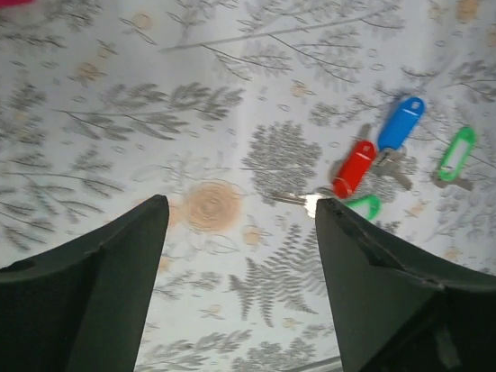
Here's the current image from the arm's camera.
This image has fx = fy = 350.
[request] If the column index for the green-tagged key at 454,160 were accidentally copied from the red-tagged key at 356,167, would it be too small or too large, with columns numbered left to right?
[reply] too small
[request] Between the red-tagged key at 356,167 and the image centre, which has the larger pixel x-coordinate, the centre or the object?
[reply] the object
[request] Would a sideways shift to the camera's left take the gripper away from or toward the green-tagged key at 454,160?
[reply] away from
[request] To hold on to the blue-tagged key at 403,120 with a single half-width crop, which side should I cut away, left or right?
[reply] left
